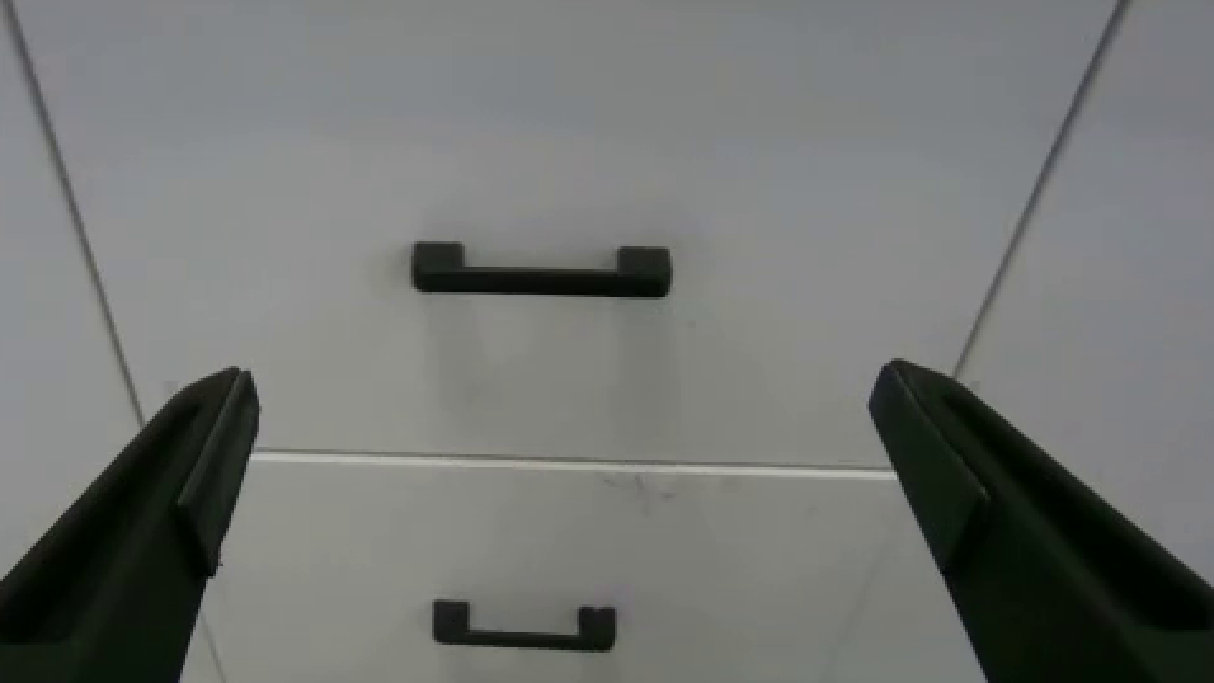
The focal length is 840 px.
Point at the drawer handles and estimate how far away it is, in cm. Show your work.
Location: (544, 275)
Edge pixels: (410, 267), (671, 273)
Apparent span = √((671 - 410)² + (273 - 267)²) = 261 px
Physical span ≈ 9.6 cm
Distance from the camera = focal length · physical span / apparent span = 840 · 9.6 / 261 = 30.9 cm
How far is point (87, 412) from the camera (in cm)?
37.4
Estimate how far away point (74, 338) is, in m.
0.351
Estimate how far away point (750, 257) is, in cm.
32.5
